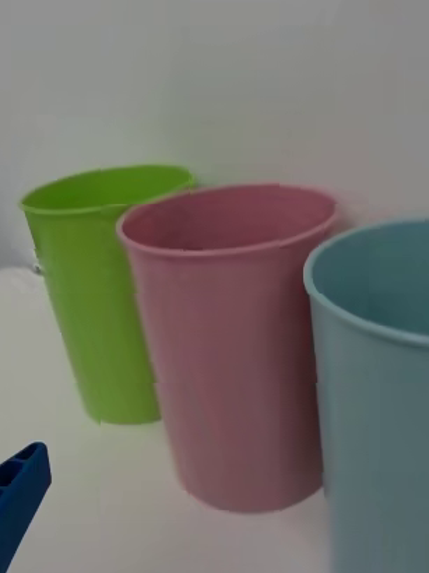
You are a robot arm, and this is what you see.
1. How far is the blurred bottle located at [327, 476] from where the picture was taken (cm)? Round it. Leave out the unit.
not in the image
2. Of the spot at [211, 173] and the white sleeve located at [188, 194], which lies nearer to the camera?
white sleeve not visible
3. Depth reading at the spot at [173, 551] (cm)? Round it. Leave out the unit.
40
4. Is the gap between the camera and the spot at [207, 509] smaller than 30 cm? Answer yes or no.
no
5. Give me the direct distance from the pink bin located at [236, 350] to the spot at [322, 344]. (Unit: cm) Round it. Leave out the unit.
9
